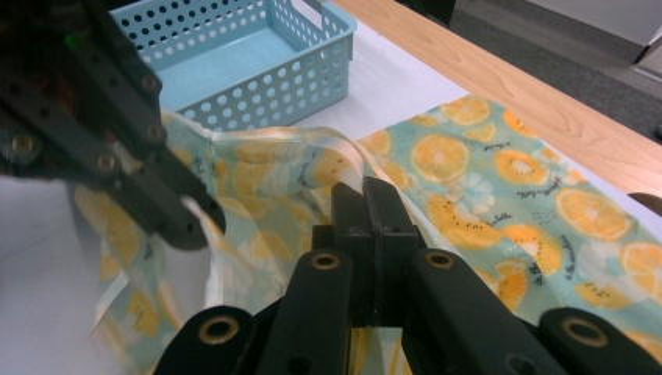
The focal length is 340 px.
### Which sits in front relative to the camera, the spot at pixel (102, 71) or the spot at pixel (528, 253)?
The spot at pixel (102, 71).

### Which sits in front relative to the camera, the spot at pixel (450, 111) or the spot at pixel (300, 22)?
The spot at pixel (450, 111).

### Which sits in front relative to the camera, the spot at pixel (644, 324) or the spot at pixel (408, 328)?
The spot at pixel (408, 328).

### Could you estimate how far the spot at pixel (370, 203) is from the camera? Roughly is fine.
96 millimeters.

### Can you estimate how far the spot at pixel (370, 203) is from the spot at pixel (102, 71)? Roughly is fine.
114 millimeters.

